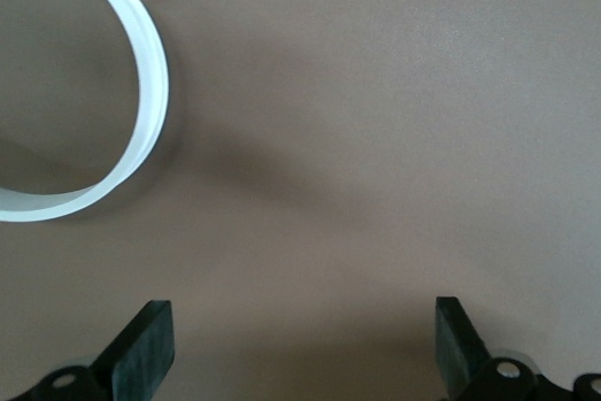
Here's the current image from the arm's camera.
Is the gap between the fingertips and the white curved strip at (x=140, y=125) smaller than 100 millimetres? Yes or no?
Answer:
No.
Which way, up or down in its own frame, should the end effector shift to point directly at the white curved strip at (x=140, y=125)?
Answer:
Up.
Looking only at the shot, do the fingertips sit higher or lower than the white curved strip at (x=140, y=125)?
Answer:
Lower.
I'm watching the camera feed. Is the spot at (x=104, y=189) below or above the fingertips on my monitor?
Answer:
Above.
